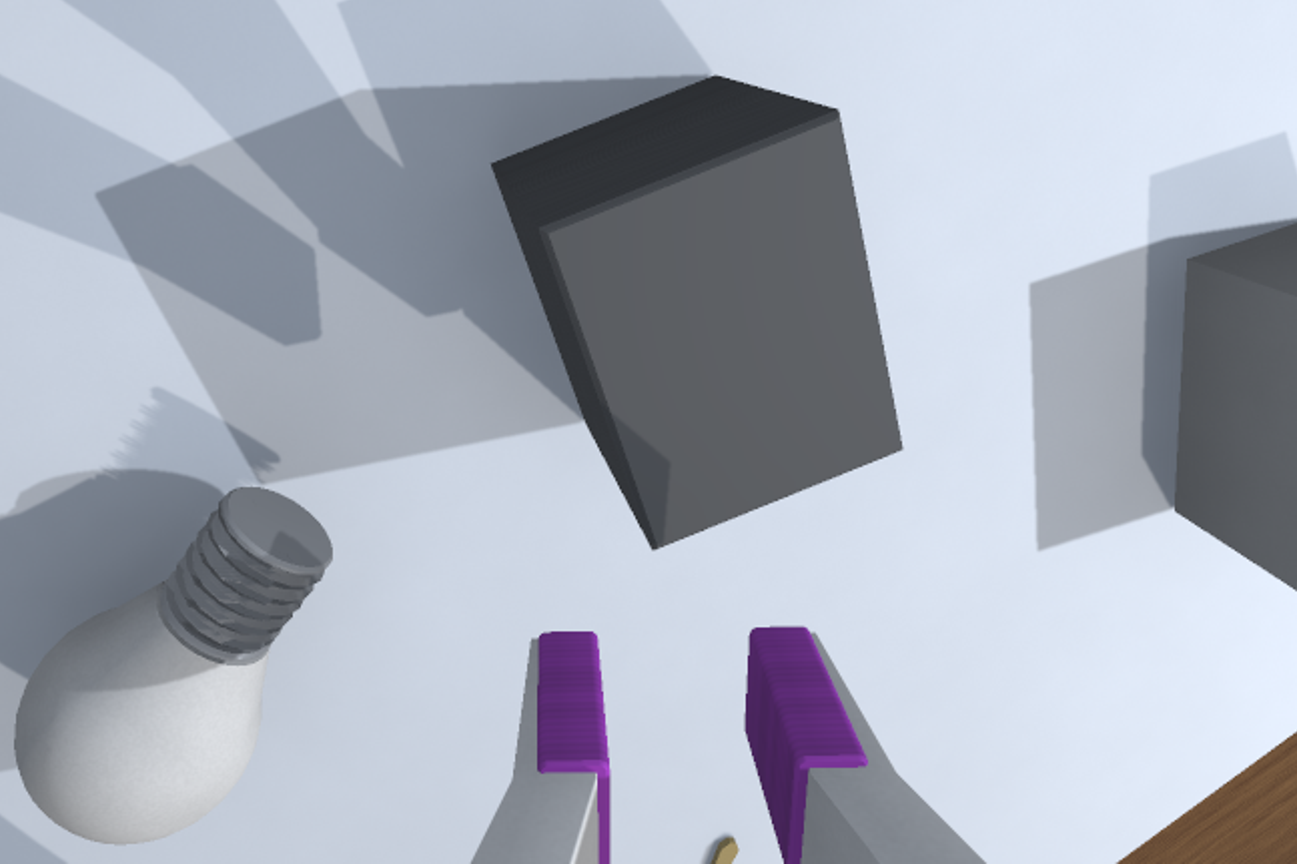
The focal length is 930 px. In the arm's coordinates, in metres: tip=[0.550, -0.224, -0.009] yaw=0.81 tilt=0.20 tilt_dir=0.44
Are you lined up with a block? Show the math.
Block: at (708, 299)
Going straight down, the gripper lands at: (564, 446)
Offset right in the picture ~ 0.013 m
Offset up in the picture ~ 0.054 m
Picture right, in the arm's axes = (cos(yaw), sin(yaw)) = (cos(0.81), sin(0.81)) = (0.689, 0.724)
Picture up, in the arm's axes = (-sin(yaw), cos(yaw)) = (-0.724, 0.689)
Move = offset right * picture right + offset up * picture up = 0.013 * (0.689, 0.724) + 0.054 * (-0.724, 0.689) = (-0.030, 0.047) m
Goal = tip + move = (0.550, -0.224) + (-0.030, 0.047) = (0.520, -0.177) m
Length of the move = sqrt((-0.030)**2 + 0.047**2) = 0.056 m
Lined up (within 0.02 m)? 0.056 >= 0.02, so no
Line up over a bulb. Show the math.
Bulb: at (169, 680)
Going straight down, the gripper lands at: (564, 446)
Offset right in the picture ~ -0.087 m
Offset up in the picture ~ -0.020 m
Picture right, in the arm's axes = (cos(yaw), sin(yaw)) = (cos(0.81), sin(0.81)) = (0.689, 0.724)
Picture up, in the arm's axes = (-sin(yaw), cos(yaw)) = (-0.724, 0.689)
Move = offset right * picture right + offset up * picture up = -0.087 * (0.689, 0.724) + (-0.020) * (-0.724, 0.689) = (-0.045, -0.077) m
Goal = tip + move = (0.550, -0.224) + (-0.045, -0.077) = (0.505, -0.301) m
Length of the move = sqrt((-0.045)**2 + (-0.077)**2) = 0.089 m
Lined up before moving (within 0.02 m)? 0.089 >= 0.02, so no
